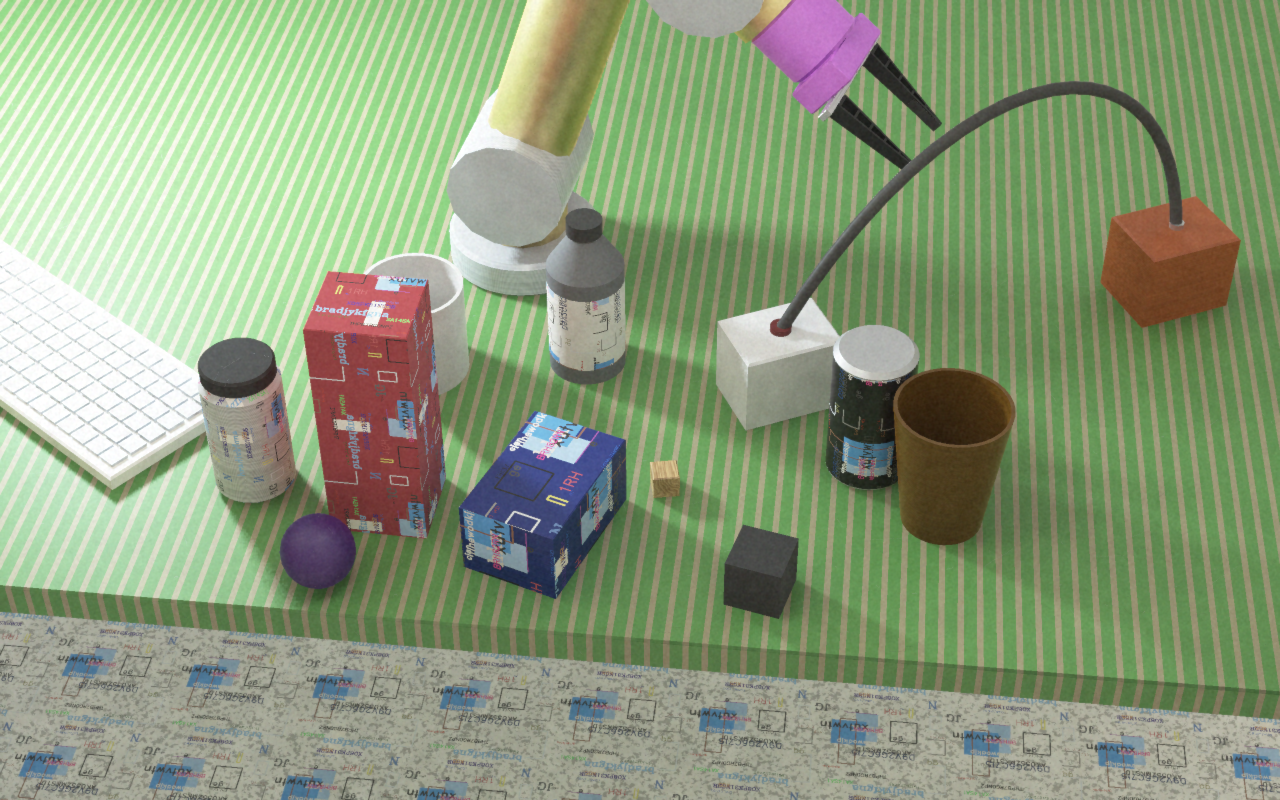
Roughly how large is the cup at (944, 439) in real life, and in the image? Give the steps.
Real size: about 13.3 cm
Edges: (914, 535), (966, 370)
Size in the image = sqrt((966 - 914)^2 + (535 - 370)^2) = 173 px
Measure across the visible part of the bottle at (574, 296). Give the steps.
Real size: about 6.3 cm
Edges: (547, 297), (624, 295)
Size in the image = sqrt((624 - 547)^2 + (297 - 295)^2) = 77 px
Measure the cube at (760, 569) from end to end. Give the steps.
Real size: about 6.2 cm
Edges: (750, 611), (770, 531)
Size in the image = sqrt((770 - 750)^2 + (611 - 531)^2) = 82 px
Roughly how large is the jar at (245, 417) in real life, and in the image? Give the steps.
Real size: about 13.3 cm
Edges: (232, 338), (259, 501)
Size in the image = sqrt((259 - 232)^2 + (501 - 338)^2) = 165 px
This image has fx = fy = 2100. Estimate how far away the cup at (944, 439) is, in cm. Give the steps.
Depth = focal length * real size / size in the image = 2100 * 13.3 / 173 = 161.4 cm
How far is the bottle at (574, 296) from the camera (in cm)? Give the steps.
Depth = focal length * real size / size in the image = 2100 * 6.3 / 77 = 171.8 cm
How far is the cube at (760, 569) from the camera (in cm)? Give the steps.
Depth = focal length * real size / size in the image = 2100 * 6.2 / 82 = 158.8 cm
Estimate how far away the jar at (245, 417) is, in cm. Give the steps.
Depth = focal length * real size / size in the image = 2100 * 13.3 / 165 = 169.3 cm
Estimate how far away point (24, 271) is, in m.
1.869
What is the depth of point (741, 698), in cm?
272.7
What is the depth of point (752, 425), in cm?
172.2
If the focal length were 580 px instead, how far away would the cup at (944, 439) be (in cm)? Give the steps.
Depth = focal length * real size / size in the image = 580 * 13.3 / 173 = 44.6 cm
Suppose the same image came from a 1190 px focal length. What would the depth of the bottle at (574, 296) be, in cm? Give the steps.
Depth = focal length * real size / size in the image = 1190 * 6.3 / 77 = 97.4 cm
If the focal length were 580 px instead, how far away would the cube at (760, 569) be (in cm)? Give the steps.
Depth = focal length * real size / size in the image = 580 * 6.2 / 82 = 43.9 cm
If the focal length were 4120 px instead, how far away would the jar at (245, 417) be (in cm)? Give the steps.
Depth = focal length * real size / size in the image = 4120 * 13.3 / 165 = 332.1 cm
